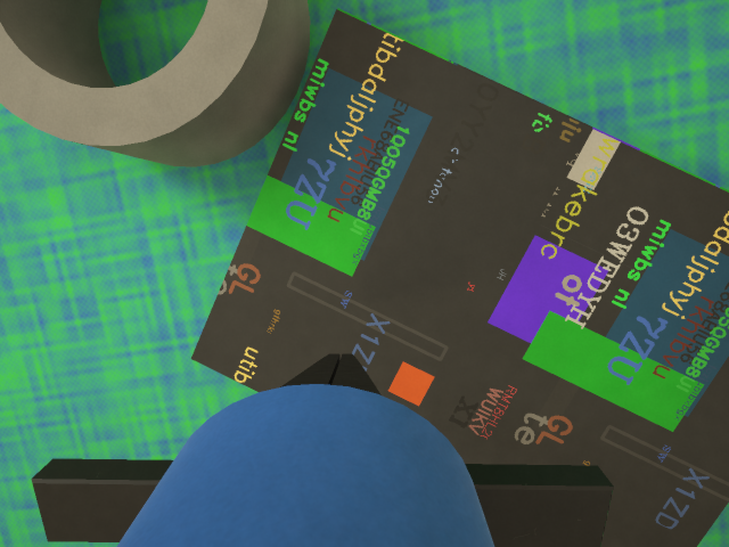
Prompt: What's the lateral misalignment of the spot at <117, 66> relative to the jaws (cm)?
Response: 10.1 cm to the left

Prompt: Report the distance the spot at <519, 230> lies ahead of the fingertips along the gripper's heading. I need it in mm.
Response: 34 mm

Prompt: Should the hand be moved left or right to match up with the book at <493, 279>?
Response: right

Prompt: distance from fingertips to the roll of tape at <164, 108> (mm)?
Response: 99 mm

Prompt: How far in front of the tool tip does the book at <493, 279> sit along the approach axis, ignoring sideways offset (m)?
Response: 0.032 m

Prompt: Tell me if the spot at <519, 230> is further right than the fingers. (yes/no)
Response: yes

